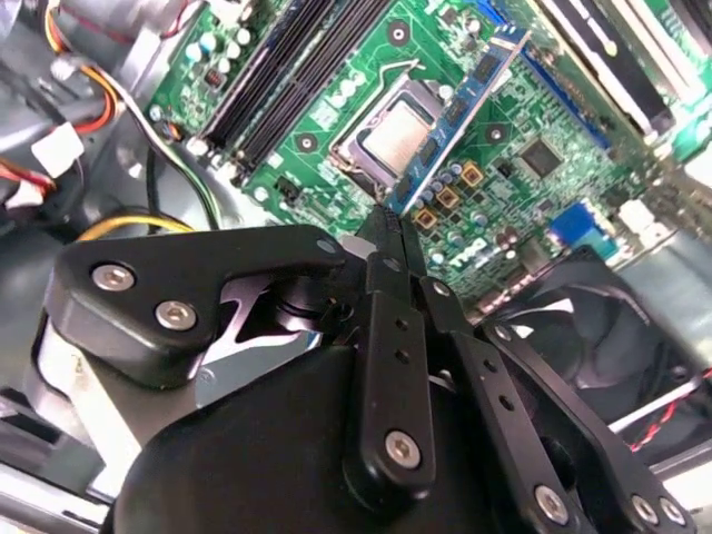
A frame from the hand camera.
Am I right that pixel <90, 476> is closer to the camera than the CPU socket at <389, 138>, or not? Answer: yes
Of pixel <406, 473> and pixel <442, 404>, which is a longer way from the camera? Tell me briefly. Answer: I'd go with pixel <442, 404>.
Which one is closer to the lens, pixel <333, 48> or pixel <76, 402>, in this image? Tell me briefly. Answer: I'd say pixel <76, 402>.
What distance separates pixel <333, 48> from the CPU socket at <389, 138> in millimetres? Tell me briefly. Answer: It's about 54 mm.
